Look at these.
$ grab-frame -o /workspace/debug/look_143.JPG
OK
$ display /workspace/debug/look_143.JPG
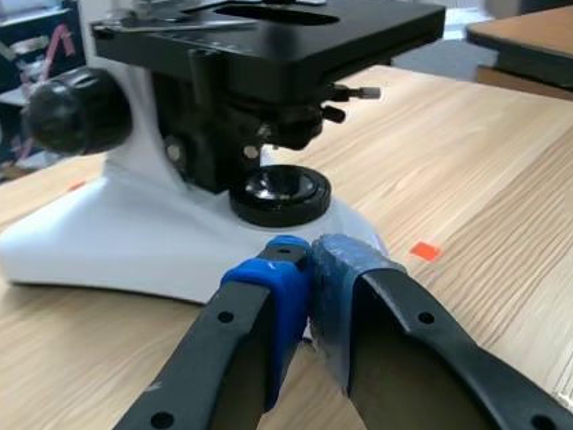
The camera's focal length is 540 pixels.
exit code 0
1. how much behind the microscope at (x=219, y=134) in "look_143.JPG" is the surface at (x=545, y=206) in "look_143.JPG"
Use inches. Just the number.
6.1
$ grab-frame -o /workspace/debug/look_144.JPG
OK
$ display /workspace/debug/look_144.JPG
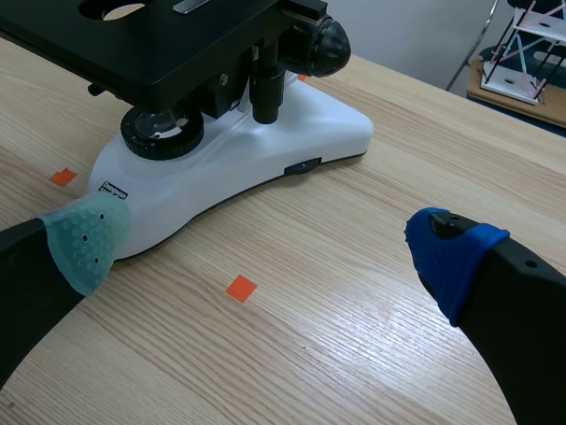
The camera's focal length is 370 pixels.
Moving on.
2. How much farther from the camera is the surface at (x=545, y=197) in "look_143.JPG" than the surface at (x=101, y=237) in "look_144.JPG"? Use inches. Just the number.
15.6
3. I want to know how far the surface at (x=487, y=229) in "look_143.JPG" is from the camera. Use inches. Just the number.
17.9
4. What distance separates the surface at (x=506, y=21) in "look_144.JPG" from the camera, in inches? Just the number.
44.0
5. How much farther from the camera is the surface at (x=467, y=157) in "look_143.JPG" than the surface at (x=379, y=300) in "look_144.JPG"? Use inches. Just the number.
10.5
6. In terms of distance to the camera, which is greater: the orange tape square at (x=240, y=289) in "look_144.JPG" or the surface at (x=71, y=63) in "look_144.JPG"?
orange tape square at (x=240, y=289) in "look_144.JPG"
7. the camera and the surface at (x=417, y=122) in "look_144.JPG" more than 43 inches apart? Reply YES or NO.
NO
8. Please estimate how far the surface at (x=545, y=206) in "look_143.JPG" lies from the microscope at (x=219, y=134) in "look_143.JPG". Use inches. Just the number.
12.4
